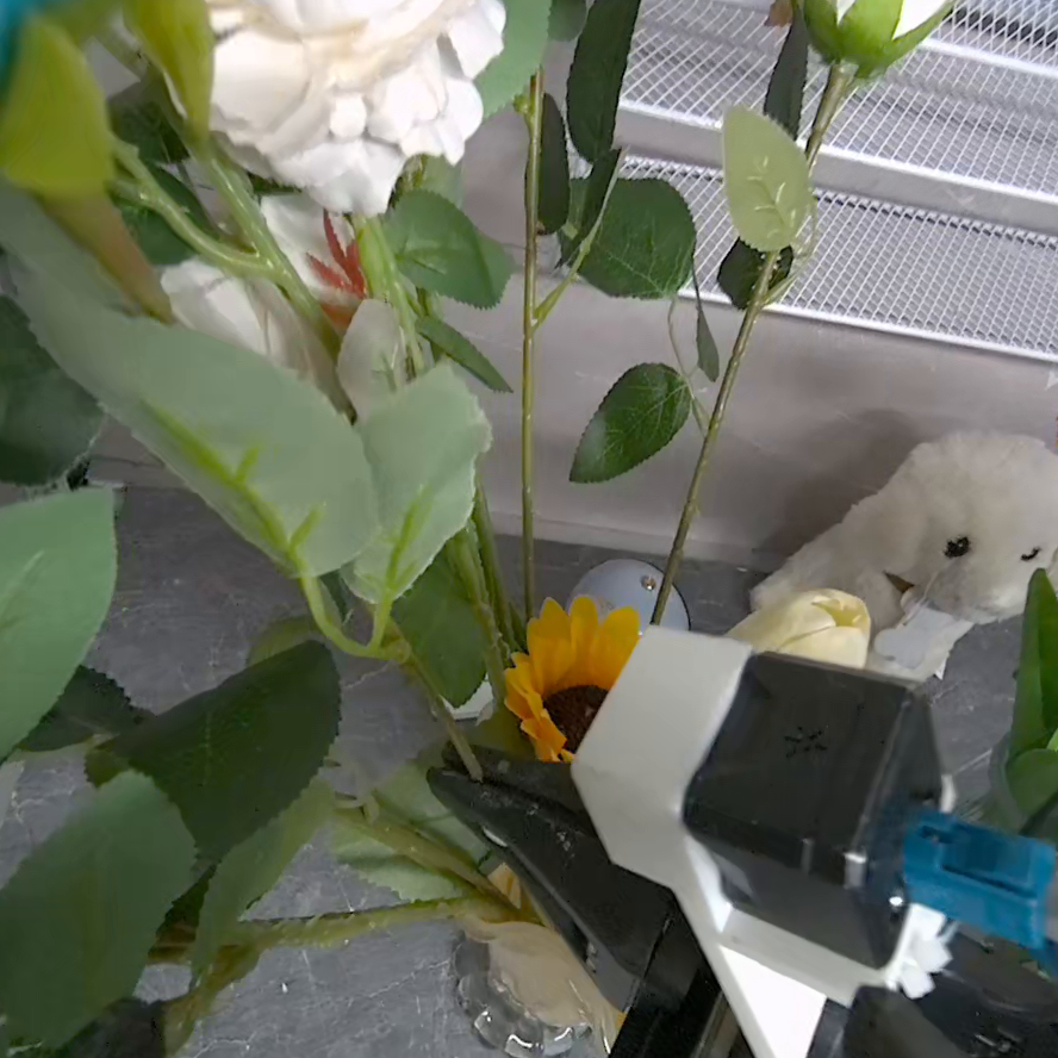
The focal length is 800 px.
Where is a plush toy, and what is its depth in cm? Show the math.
Pixel: (983, 509)
Edges: (874, 493), (987, 621)
Size in pixels = sqrt((987 - 874)^2 + (621 - 493)^2) = 171 px
Real size ≈ 10.4 cm
Distance = focal length * real size / size in pixels = 800 * 10.4 / 171 = 48.7 cm
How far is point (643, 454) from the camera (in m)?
0.291
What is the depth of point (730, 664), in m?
0.118
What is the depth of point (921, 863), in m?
0.108
